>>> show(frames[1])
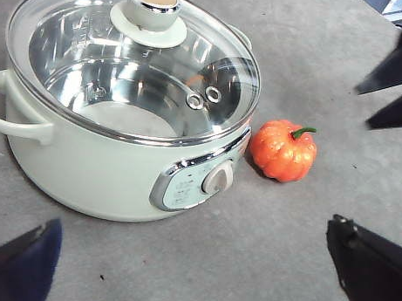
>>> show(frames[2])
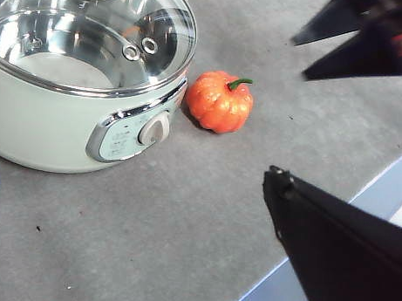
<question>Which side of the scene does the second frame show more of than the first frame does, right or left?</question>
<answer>right</answer>
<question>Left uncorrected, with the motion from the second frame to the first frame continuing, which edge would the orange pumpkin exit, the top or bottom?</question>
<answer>bottom</answer>
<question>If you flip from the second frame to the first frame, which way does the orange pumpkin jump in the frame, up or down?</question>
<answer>down</answer>
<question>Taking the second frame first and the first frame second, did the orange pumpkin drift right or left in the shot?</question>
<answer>right</answer>
